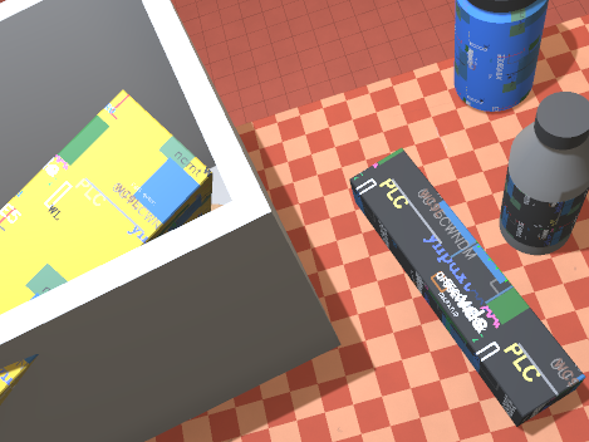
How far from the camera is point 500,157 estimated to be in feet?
1.723

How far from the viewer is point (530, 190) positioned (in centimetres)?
40.9

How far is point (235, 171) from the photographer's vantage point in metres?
0.305

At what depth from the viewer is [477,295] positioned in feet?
1.452

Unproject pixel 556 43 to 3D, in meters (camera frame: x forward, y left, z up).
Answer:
(0.559, -0.216, 0.146)

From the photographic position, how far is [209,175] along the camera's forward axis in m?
0.330

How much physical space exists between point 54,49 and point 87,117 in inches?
2.56

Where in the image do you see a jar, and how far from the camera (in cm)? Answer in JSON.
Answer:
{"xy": [500, 20], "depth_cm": 44.6}

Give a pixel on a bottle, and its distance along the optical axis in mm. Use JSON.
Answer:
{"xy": [549, 175], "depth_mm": 393}

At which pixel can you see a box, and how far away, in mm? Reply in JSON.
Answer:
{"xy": [465, 289], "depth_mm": 446}

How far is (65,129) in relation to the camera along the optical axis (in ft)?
1.533

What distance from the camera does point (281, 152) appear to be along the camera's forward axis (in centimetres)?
56.7

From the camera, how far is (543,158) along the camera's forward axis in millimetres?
389

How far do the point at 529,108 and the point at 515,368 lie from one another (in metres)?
0.223

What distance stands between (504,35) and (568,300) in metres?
0.187

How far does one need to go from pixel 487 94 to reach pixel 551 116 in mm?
151

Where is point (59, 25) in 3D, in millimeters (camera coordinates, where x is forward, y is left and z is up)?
(397, 138, 114)
